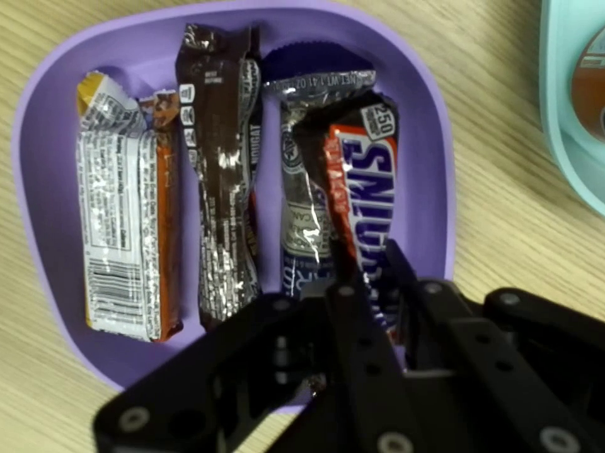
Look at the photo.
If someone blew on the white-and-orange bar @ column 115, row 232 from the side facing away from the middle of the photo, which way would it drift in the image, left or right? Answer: Right.
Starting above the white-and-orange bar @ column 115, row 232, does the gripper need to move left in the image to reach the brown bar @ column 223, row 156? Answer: No.
